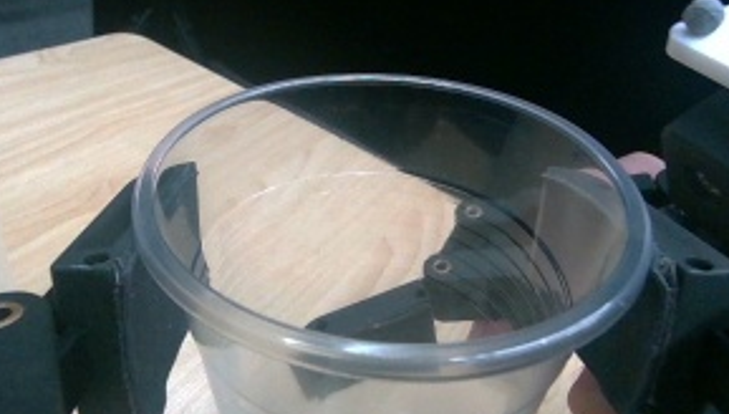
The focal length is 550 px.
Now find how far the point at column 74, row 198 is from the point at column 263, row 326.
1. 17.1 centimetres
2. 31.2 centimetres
2. 31.2 centimetres

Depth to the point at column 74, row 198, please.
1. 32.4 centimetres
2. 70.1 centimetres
1. 32.4 centimetres

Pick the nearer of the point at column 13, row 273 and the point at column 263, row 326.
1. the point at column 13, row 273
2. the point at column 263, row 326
2. the point at column 263, row 326

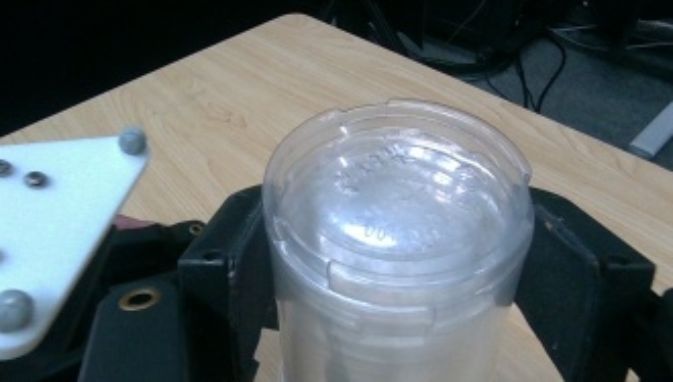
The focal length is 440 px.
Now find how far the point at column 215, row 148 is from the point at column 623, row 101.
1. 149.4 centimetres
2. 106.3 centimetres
1. 149.4 centimetres

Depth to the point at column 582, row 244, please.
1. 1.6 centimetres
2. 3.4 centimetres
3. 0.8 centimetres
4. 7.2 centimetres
4. 7.2 centimetres

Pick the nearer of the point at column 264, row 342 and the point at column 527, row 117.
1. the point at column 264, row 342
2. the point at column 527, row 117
1. the point at column 264, row 342

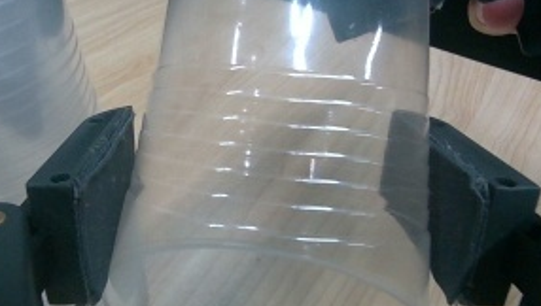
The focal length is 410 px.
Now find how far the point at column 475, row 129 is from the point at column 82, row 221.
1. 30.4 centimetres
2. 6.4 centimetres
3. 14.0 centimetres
1. 30.4 centimetres

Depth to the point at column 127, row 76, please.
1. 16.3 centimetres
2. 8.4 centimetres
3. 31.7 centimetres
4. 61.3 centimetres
3. 31.7 centimetres

